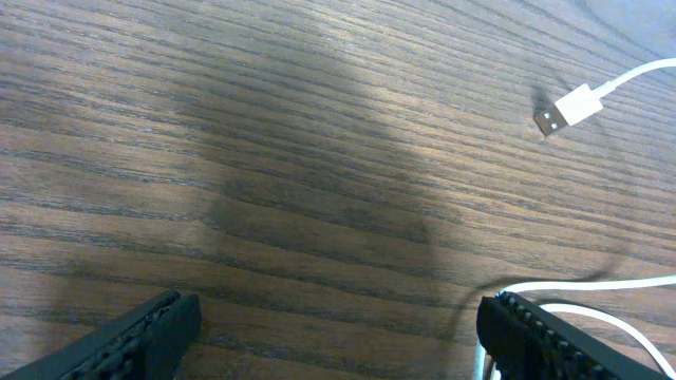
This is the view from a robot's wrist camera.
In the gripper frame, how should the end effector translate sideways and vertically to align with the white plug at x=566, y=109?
right 4.4 in; up 1.4 in
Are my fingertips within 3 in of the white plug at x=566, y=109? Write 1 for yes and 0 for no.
0
